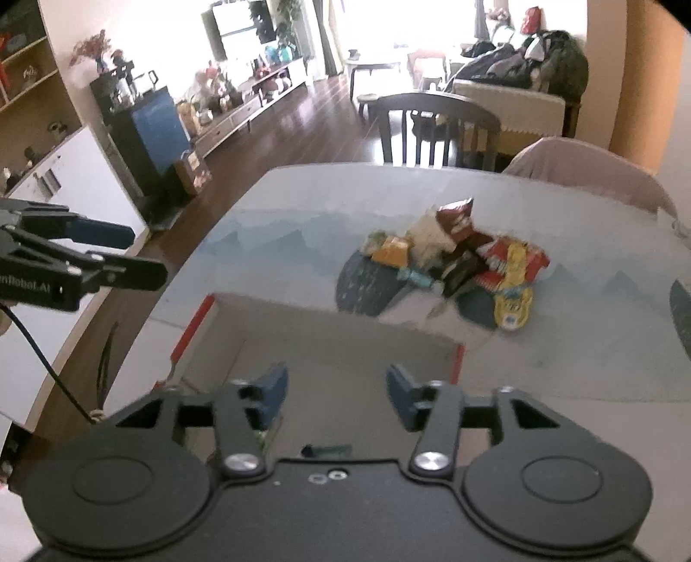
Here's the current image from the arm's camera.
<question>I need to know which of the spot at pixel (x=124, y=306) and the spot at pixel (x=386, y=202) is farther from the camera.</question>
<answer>spot at pixel (x=124, y=306)</answer>
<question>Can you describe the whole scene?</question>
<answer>A gripper at the bottom of the view points toward a pale table with a mountain design, where an open box sits in front of a heap of colourful packets. Another gripper arm reaches in from the left. Behind the table are a dark wooden chair, a wooden floor, a long low cabinet and a bright area at the far end of the room.</answer>
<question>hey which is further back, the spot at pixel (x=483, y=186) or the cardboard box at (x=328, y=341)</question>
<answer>spot at pixel (x=483, y=186)</answer>
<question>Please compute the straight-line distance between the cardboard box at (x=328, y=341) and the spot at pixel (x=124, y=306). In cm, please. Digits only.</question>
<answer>178.7</answer>
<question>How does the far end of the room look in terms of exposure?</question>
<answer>Overexposed and washed out</answer>
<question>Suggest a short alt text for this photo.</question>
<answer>A dark gripper faces a dining table holding an open box and a pile of packaged snacks.</answer>
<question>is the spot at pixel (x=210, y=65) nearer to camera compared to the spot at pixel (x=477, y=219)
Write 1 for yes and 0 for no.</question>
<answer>0</answer>
